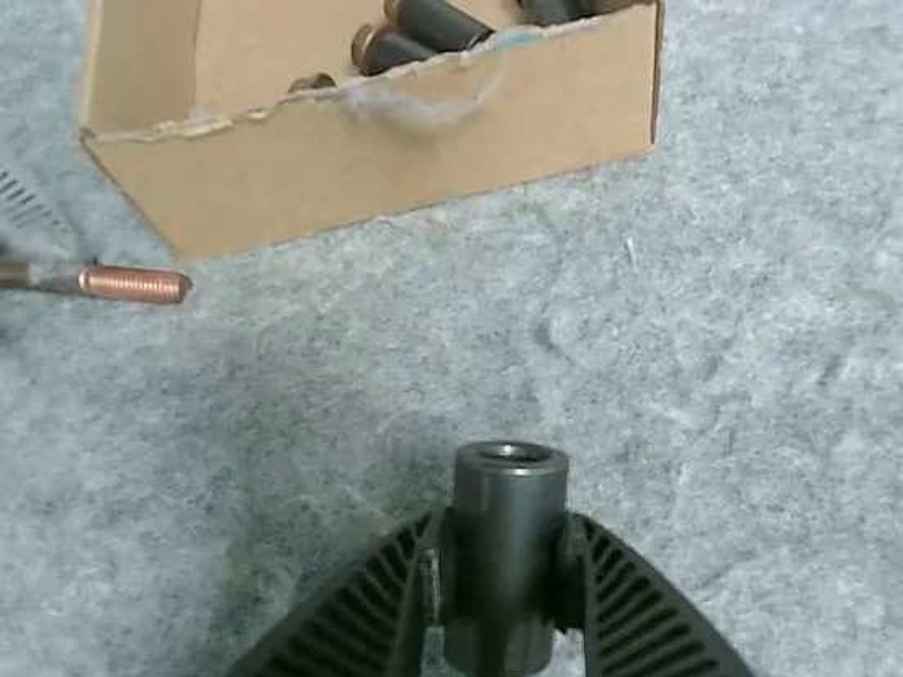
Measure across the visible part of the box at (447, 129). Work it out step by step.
Physical span ≈ 15.3 cm
Endpoints: (79, 129), (655, 129)
Span in pixels = 655 − 79 = 576 px
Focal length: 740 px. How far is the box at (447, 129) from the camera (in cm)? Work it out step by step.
Distance = focal length × physical span ÷ span in pixels = 740 × 15.3 ÷ 576 = 19.7 cm
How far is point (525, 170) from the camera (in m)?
0.22
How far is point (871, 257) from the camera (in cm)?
20.0
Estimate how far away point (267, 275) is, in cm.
22.0
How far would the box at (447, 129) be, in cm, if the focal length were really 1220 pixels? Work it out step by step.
Distance = focal length × physical span ÷ span in pixels = 1220 × 15.3 ÷ 576 = 32.4 cm
